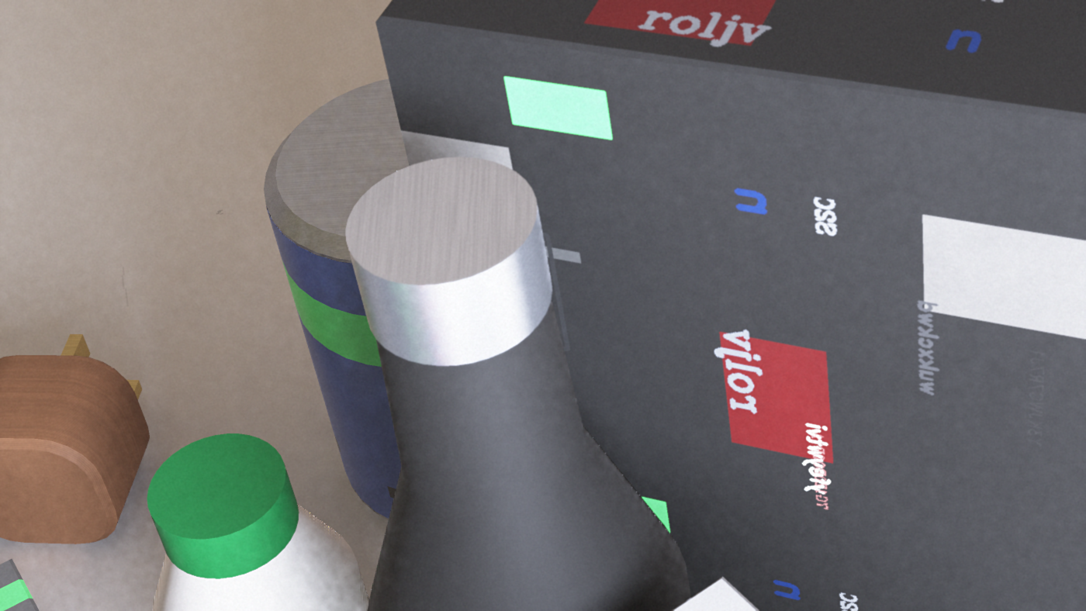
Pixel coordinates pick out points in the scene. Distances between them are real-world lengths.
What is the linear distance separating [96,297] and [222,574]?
0.258 m

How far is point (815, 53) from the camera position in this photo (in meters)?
0.322

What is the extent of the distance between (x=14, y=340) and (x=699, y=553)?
12.99 inches

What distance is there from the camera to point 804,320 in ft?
1.160

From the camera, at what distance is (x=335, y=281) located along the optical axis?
51.9cm

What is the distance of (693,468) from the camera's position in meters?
0.393

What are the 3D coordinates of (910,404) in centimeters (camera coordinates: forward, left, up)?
(35.7, -6.3, -1.7)

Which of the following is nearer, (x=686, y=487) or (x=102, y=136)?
(x=686, y=487)

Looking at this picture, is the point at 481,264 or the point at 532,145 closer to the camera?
the point at 481,264

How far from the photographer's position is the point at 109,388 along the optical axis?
0.591 m

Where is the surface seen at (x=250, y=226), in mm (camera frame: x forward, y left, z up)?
(695, 97, 26)

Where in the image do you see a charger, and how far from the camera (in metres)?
[67, 446], 0.571 metres

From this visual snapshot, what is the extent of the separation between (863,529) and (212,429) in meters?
0.289

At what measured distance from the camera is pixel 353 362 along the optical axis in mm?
540

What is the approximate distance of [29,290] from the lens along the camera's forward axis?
27.04 inches

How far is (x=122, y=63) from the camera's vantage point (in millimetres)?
775

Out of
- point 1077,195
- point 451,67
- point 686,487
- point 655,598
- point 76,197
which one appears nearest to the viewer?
point 1077,195

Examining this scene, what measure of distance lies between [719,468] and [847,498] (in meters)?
0.025
